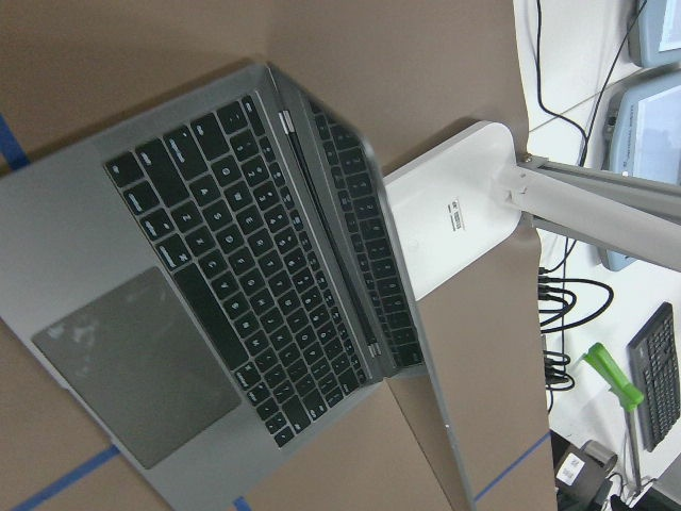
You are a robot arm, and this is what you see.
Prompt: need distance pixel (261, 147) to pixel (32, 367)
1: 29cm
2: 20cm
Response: 2: 20cm

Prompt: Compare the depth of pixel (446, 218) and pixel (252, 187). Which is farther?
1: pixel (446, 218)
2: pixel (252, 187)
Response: 1: pixel (446, 218)

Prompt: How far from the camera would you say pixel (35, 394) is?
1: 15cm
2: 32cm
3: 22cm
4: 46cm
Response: 2: 32cm

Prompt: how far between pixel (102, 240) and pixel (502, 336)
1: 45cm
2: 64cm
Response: 1: 45cm

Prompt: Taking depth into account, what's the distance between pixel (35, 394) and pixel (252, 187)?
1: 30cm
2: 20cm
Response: 2: 20cm

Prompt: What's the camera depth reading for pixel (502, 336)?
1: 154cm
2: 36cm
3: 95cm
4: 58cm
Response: 4: 58cm

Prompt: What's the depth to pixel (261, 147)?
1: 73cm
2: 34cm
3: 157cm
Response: 2: 34cm

